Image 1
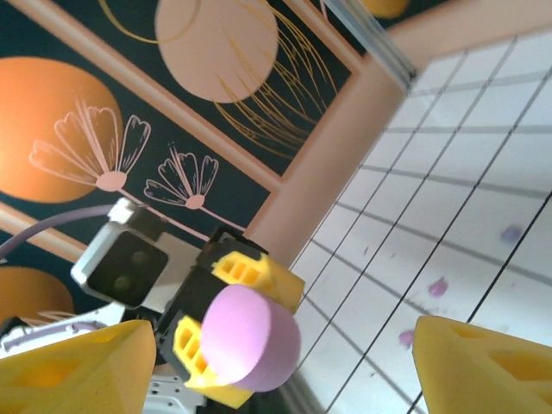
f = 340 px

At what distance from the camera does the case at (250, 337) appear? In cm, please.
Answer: The camera sees the case at (250, 337) at a depth of 14 cm.
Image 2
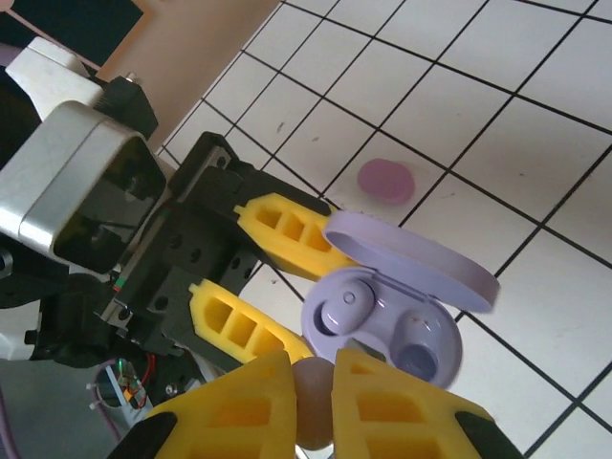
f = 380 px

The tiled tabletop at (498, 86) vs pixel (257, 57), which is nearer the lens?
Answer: Of the tiled tabletop at (498, 86) and pixel (257, 57), the camera is closer to the tiled tabletop at (498, 86).
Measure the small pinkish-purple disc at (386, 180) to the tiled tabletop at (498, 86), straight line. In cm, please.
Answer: The segment joining the small pinkish-purple disc at (386, 180) and the tiled tabletop at (498, 86) has a length of 15 cm.
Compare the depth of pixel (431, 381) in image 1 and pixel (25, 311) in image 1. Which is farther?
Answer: Of the two, pixel (431, 381) in image 1 and pixel (25, 311) in image 1, the farther is pixel (25, 311) in image 1.
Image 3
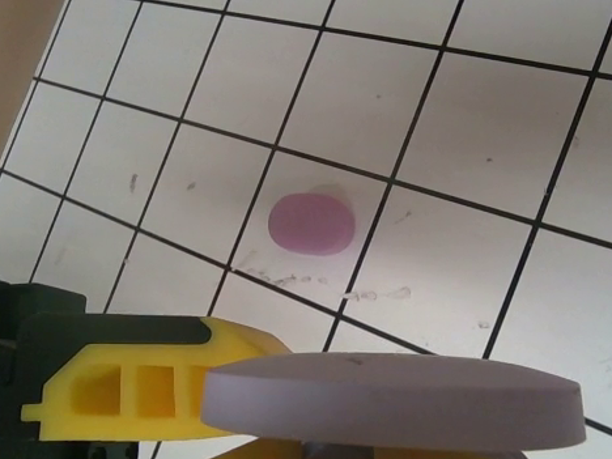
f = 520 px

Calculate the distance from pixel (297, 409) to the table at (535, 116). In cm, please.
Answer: The actual distance between pixel (297, 409) and the table at (535, 116) is close to 31 cm.
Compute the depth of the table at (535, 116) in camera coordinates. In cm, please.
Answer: From where the picture was taken, the table at (535, 116) is about 33 cm away.
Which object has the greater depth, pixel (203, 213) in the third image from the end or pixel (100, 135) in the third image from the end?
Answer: Between pixel (203, 213) in the third image from the end and pixel (100, 135) in the third image from the end, the object deeper in the scene is pixel (203, 213) in the third image from the end.
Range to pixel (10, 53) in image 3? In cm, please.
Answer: From where the picture was taken, pixel (10, 53) in image 3 is about 58 cm away.
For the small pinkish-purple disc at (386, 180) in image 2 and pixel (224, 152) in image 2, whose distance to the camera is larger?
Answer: Measured from the camera, the farther of the small pinkish-purple disc at (386, 180) in image 2 and pixel (224, 152) in image 2 is the small pinkish-purple disc at (386, 180) in image 2.
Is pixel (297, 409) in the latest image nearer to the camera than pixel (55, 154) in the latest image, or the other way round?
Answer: Of pixel (297, 409) in the latest image and pixel (55, 154) in the latest image, the one nearer the lens is pixel (297, 409) in the latest image.
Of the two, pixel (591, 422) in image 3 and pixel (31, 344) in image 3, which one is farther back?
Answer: Of pixel (591, 422) in image 3 and pixel (31, 344) in image 3, the more distant from the viewpoint is pixel (591, 422) in image 3.
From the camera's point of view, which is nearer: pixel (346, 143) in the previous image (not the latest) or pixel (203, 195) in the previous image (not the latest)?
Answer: Looking at pixel (346, 143) in the previous image (not the latest) and pixel (203, 195) in the previous image (not the latest), what sits nearer the lens is pixel (203, 195) in the previous image (not the latest).
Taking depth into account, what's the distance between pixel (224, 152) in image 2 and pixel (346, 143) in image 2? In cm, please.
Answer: The vector from pixel (224, 152) in image 2 to pixel (346, 143) in image 2 has a length of 29 cm.
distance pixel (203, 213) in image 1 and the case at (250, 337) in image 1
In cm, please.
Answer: The estimated distance from the case at (250, 337) in image 1 to pixel (203, 213) in image 1 is 63 cm.
